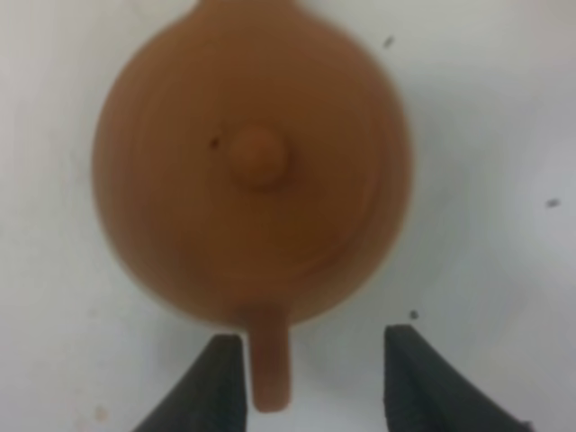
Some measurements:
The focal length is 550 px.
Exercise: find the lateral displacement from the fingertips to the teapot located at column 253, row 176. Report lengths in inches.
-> 0.5 inches to the left.
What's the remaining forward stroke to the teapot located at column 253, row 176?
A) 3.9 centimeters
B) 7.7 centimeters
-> B)
